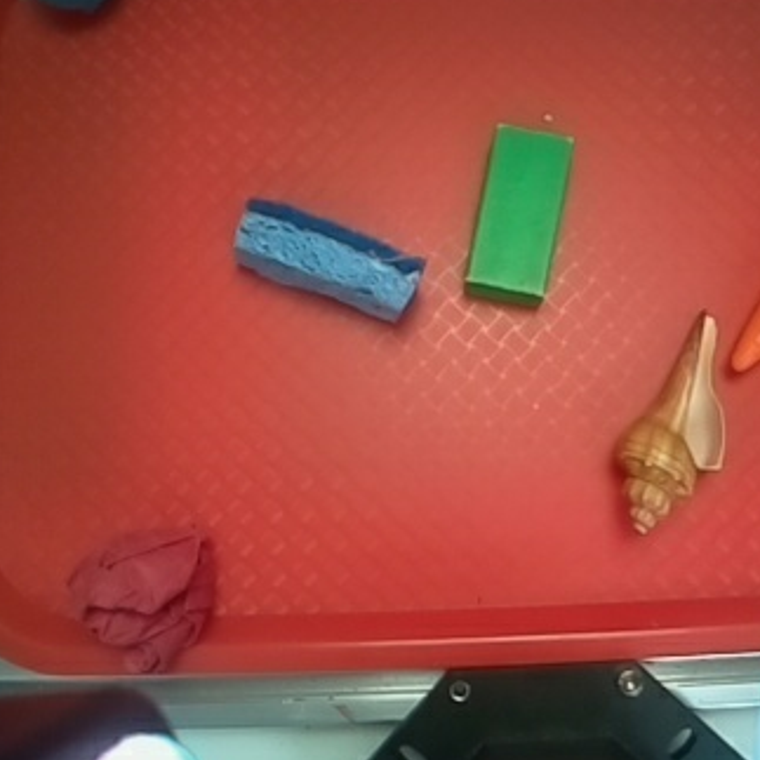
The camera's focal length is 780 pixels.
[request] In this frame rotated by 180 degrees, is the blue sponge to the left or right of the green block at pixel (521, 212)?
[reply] right
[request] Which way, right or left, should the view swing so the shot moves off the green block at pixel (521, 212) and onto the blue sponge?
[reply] left
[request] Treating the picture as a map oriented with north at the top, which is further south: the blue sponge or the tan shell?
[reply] the tan shell
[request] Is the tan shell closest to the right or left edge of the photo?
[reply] right
